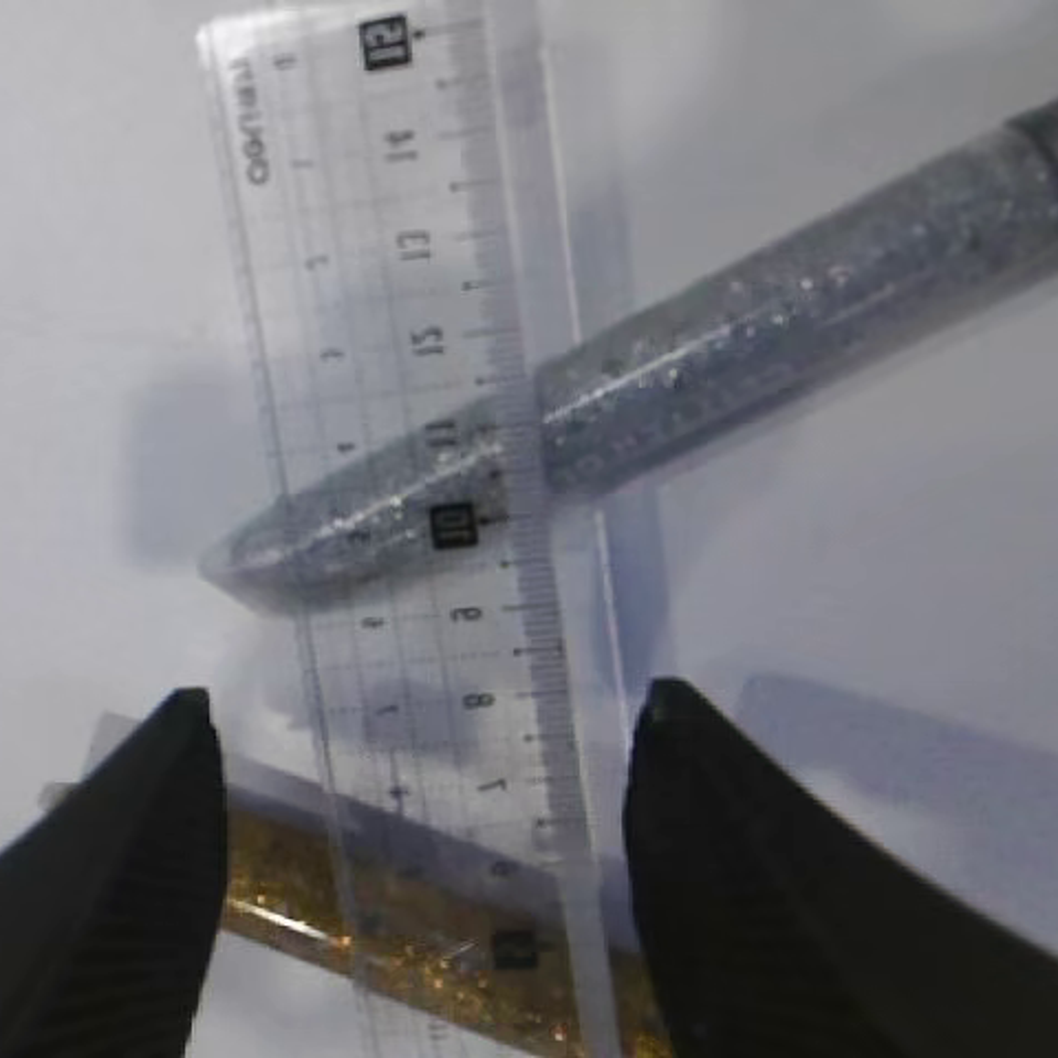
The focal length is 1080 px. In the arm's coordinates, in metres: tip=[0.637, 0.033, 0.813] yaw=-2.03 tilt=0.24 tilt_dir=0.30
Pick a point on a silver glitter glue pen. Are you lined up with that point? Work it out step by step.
Silver glitter glue pen: at (757, 320)
Where the gripper would land: (434, 670)
Offset right in the picture ≈ 0.034 m
Offset up in the picture ≈ 0.045 m
Picture right, in the arm's axes = (cos(yaw), sin(yaw)) = (cos(-2.03), sin(-2.03)) = (-0.443, -0.896)
Picture up, in the arm's axes = (-sin(yaw), cos(yaw)) = (0.896, -0.443)
Move = offset right × picture right + offset up × picture up = 0.034 × (-0.443, -0.896) + 0.045 × (0.896, -0.443) = (0.025, -0.050) m
Goal = tip + move = (0.637, 0.033) + (0.025, -0.050) = (0.662, -0.017) m
Distance to move = √(0.025² + (-0.050)²) = 0.056 m
Lined up (within 0.02 m)? 0.056 ≥ 0.02, so no
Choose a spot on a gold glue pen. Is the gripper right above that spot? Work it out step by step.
Gold glue pen: at (349, 909)
Where the gripper would land: (434, 670)
Offset right in the picture ≈ -0.009 m
Offset up in the picture ≈ -0.027 m
Picture right, in the arm's axes = (cos(yaw), sin(yaw)) = (cos(-2.03), sin(-2.03)) = (-0.443, -0.896)
Picture up, in the arm's axes = (-sin(yaw), cos(yaw)) = (0.896, -0.443)
Move = offset right × picture right + offset up × picture up = -0.009 × (-0.443, -0.896) + (-0.027) × (0.896, -0.443) = (-0.020, 0.020) m
Goal = tip + move = (0.637, 0.033) + (-0.020, 0.020) = (0.617, 0.053) m
Distance to move = √((-0.020)² + 0.020²) = 0.028 m
Lined up (within 0.02 m)? 0.028 ≥ 0.02, so no
